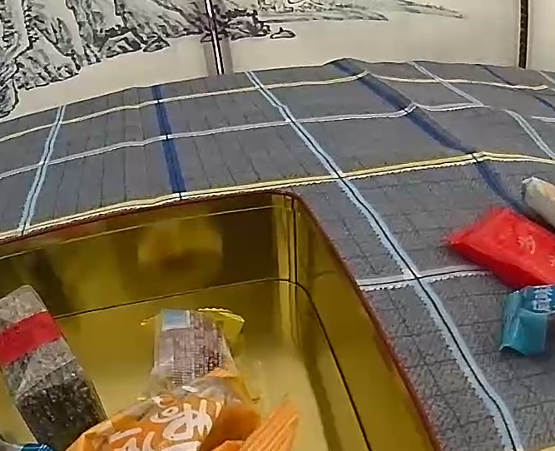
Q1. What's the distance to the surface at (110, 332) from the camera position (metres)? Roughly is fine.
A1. Roughly 0.22 m.

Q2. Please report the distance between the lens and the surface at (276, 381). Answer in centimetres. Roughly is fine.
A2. Roughly 19 cm.

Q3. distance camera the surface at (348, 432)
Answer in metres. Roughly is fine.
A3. Roughly 0.17 m.

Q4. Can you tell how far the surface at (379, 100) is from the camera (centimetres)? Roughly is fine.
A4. Roughly 48 cm.

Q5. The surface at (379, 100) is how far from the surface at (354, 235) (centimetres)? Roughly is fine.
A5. Roughly 24 cm.

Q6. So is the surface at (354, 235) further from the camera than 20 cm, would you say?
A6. Yes.

